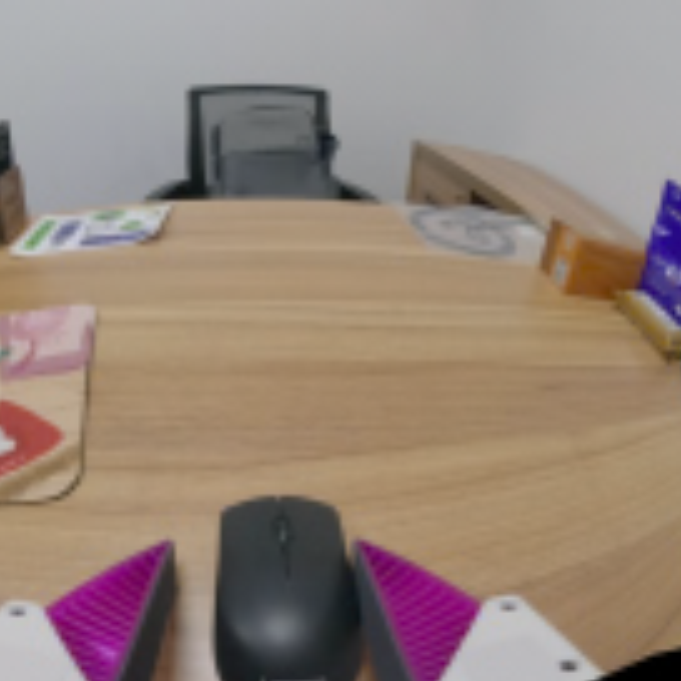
closer one (point [378, 107], point [72, 583]) - Point [72, 583]
point [27, 332] to point [583, 593] dist - 44.0 cm
distance camera to point [583, 593] - 18.6 cm
depth to point [533, 327] - 40.7 cm
Euclidean point [42, 358]–point [533, 327] - 43.5 cm
point [27, 332] depth estimate - 29.5 cm
point [493, 468] observed depth - 25.6 cm
